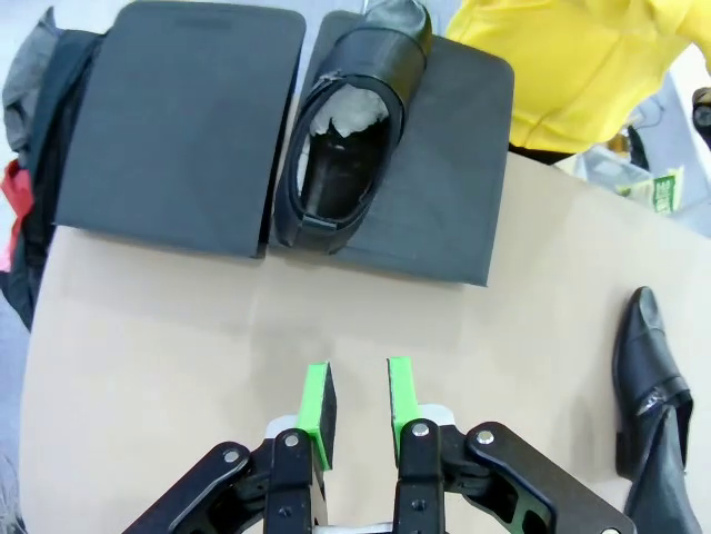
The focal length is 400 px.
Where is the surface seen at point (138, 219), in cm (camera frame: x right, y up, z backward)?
(-20.3, 5.0, -33.0)

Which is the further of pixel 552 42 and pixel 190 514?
pixel 552 42

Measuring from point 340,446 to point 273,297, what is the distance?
165 mm

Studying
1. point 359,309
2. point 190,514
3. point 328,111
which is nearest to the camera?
point 190,514

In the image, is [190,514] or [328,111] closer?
[190,514]

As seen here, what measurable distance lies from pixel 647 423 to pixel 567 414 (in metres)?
0.111

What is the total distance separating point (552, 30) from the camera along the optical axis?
1.361 ft

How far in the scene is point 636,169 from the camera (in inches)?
61.62

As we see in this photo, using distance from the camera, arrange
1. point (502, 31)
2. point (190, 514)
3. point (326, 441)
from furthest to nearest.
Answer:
point (502, 31) > point (326, 441) > point (190, 514)

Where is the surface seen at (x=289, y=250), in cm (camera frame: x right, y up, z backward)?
(-7.3, 2.4, -41.6)

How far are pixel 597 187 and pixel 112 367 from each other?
0.668 metres

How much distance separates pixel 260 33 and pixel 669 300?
0.675 meters

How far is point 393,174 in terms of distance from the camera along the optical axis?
36.8cm

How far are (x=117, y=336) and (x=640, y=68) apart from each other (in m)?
0.743

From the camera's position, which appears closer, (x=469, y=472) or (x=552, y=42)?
(x=469, y=472)

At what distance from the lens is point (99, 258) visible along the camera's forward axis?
0.373 meters

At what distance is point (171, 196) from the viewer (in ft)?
1.099

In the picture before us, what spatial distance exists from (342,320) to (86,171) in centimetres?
30.1

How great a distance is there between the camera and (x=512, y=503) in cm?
8.6

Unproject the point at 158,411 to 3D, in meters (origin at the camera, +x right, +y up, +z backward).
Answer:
(-0.201, -0.137, -0.353)

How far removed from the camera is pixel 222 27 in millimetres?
332

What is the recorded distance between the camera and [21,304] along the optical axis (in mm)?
646

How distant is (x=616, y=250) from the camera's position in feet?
1.652
